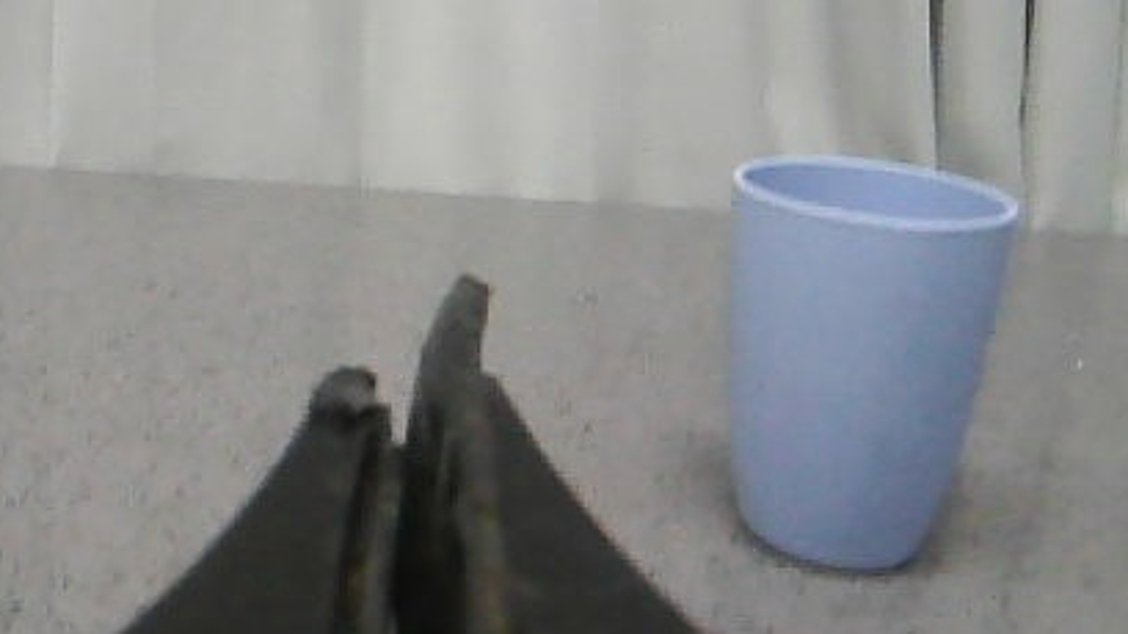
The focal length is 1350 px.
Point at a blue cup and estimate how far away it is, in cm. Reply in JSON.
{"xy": [867, 263], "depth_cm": 36.1}
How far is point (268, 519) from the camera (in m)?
0.092
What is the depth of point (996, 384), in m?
0.553
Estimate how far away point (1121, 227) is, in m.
0.818
